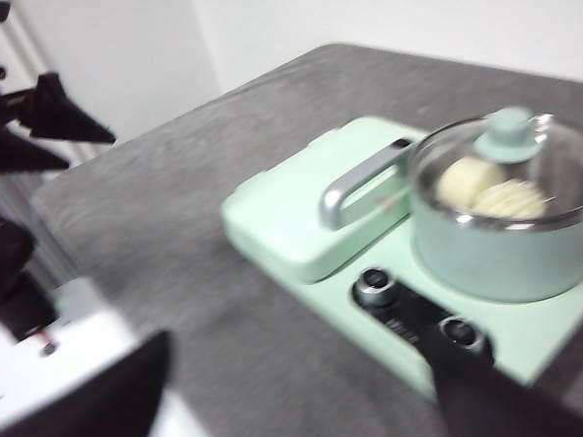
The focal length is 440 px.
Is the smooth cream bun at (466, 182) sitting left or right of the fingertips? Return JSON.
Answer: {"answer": "right"}
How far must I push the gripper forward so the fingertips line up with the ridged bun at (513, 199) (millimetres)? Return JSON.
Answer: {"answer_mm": 245}
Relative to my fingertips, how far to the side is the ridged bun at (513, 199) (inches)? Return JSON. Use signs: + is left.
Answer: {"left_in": -6.9}
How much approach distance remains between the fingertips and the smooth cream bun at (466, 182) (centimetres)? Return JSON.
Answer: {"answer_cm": 27.7}
